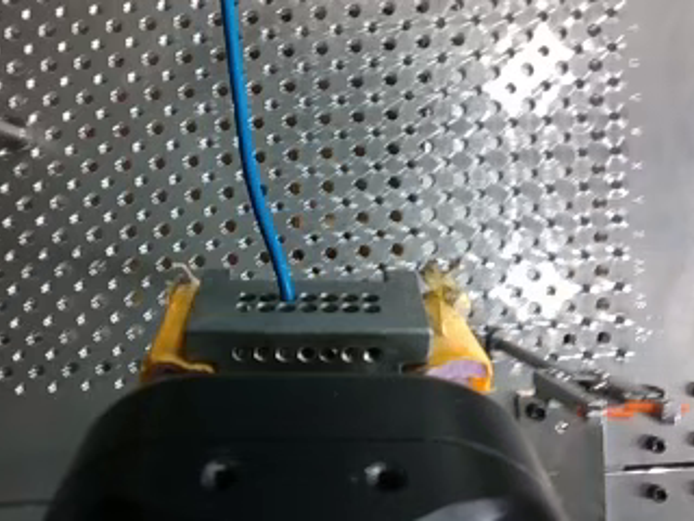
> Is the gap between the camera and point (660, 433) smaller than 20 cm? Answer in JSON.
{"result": false}
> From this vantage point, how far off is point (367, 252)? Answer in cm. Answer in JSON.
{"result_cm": 40.1}
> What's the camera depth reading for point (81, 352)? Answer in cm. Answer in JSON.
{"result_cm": 38.9}
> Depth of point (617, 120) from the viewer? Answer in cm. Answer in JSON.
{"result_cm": 40.2}
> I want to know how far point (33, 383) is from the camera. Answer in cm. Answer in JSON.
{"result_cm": 38.7}
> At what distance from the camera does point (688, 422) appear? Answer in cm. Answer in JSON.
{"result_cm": 40.8}
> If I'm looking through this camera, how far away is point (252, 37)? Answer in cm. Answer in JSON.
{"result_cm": 39.0}
